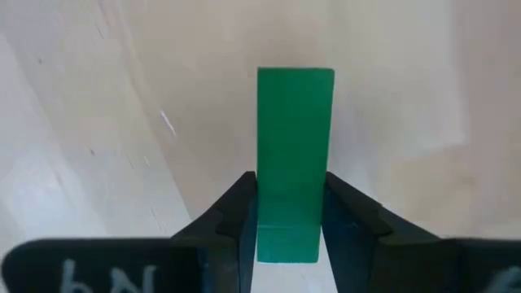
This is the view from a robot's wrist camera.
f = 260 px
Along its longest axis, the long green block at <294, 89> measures 7.6 cm.
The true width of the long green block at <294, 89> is 2.5 cm.
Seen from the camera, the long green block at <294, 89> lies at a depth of 9.0 cm.
